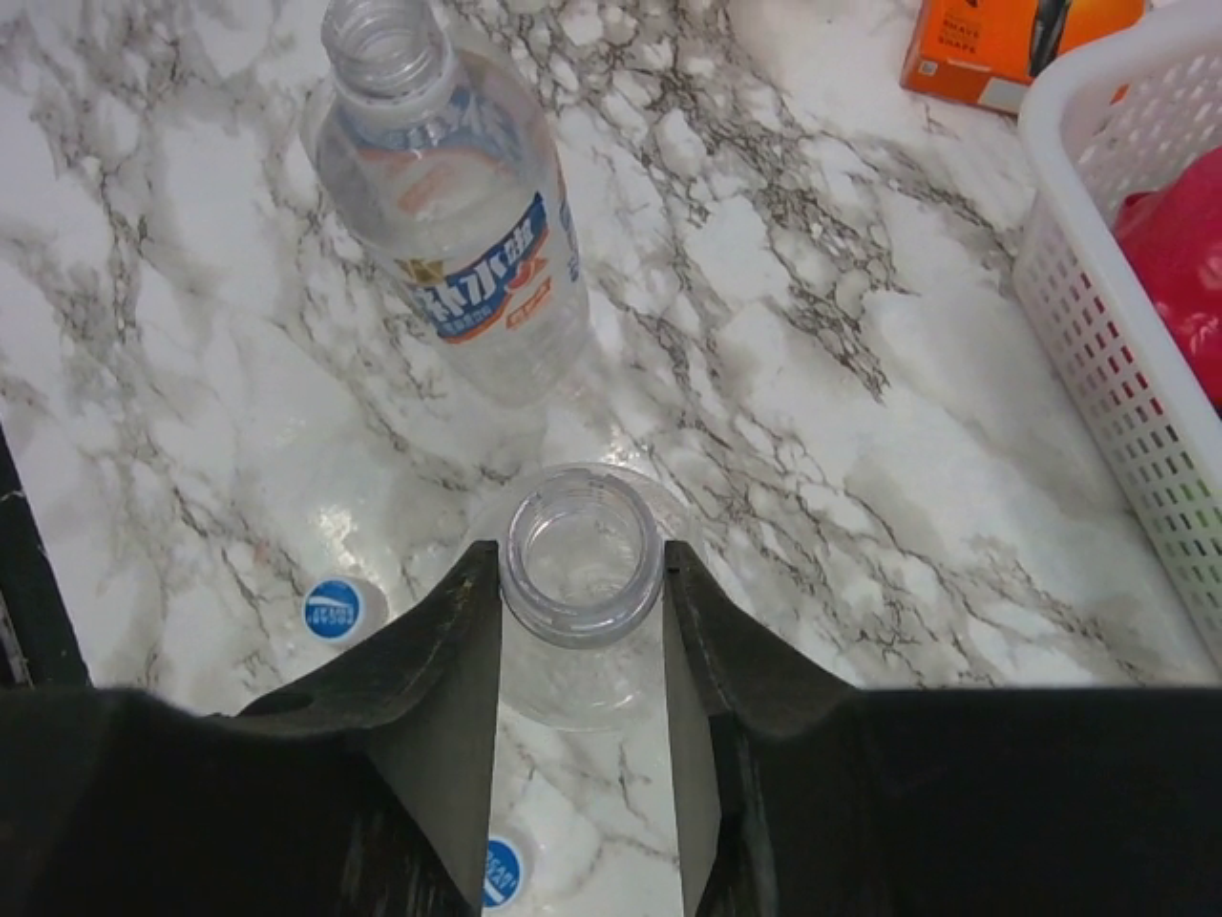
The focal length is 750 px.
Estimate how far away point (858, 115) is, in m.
0.383
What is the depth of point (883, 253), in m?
0.364
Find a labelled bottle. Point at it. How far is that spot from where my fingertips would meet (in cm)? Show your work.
Where the fingertips would meet: at (585, 561), depth ≈ 14.9 cm
Labelled bottle: at (430, 148), depth ≈ 19.5 cm
Forward = object depth - fingertip depth = 19.5 - 14.9 = 4.6 cm
Right of the fingertips ≈ -4.2 cm
Down from the fingertips ≈ -10.2 cm
Distance = sqrt(forward^2 + right^2 + down^2) = sqrt(4.6^2 + (-4.2)^2 + (-10.2)^2) = 12.0 cm
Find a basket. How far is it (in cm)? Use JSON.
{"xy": [1121, 113], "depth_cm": 28.2}
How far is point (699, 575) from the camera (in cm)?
12.3
